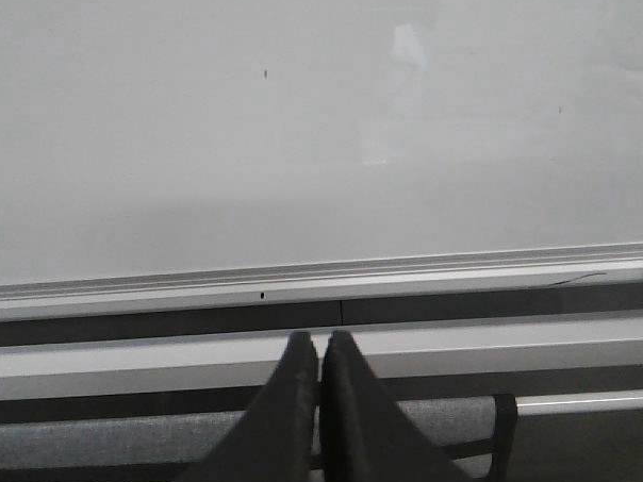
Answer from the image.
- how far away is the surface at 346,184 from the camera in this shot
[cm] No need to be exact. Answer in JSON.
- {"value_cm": 19}
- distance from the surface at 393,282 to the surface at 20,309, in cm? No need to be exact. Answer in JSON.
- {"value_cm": 16}
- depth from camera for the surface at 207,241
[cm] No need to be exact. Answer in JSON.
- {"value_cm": 21}
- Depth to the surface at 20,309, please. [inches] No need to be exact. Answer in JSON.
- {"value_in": 9}
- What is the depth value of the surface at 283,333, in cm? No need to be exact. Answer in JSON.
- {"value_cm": 24}
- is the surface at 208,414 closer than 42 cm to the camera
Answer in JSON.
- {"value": true}
